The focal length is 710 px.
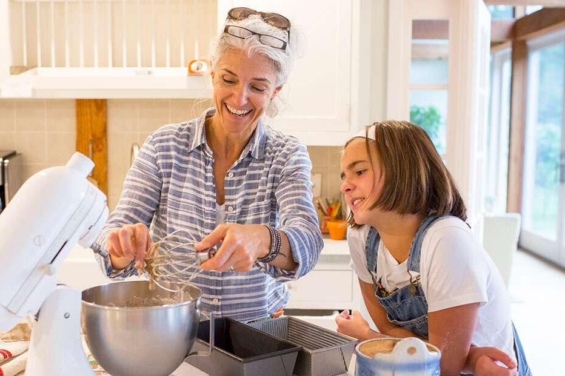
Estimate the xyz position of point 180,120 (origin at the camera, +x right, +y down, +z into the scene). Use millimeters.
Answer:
(-508, -335, 3521)

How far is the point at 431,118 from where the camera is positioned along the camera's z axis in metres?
6.18

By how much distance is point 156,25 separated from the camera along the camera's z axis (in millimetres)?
3365

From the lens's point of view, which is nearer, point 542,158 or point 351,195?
point 351,195

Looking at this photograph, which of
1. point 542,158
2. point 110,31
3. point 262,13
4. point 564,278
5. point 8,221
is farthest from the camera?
point 542,158

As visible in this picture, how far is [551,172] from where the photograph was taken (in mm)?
8191

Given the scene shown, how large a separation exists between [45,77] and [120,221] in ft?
5.54

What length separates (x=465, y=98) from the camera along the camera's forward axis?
353cm

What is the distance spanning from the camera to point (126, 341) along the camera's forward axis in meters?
1.16

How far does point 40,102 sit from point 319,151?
4.64 ft

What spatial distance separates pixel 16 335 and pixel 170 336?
21.0 inches

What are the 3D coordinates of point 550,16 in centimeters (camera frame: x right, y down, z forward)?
(276, -177, 741)

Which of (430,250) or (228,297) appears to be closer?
(430,250)

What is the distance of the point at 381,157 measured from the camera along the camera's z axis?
150cm

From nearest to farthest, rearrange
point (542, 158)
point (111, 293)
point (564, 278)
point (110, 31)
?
1. point (111, 293)
2. point (110, 31)
3. point (564, 278)
4. point (542, 158)

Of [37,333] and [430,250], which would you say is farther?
[430,250]

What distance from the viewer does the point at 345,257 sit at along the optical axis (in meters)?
3.01

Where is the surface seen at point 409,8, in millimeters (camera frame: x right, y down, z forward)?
(631, -894, 3557)

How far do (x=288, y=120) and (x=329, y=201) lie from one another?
0.55 metres

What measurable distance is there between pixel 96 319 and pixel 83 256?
193cm

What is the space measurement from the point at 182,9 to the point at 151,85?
1.45 feet

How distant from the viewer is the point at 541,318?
5.35 m

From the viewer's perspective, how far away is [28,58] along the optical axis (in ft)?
11.1
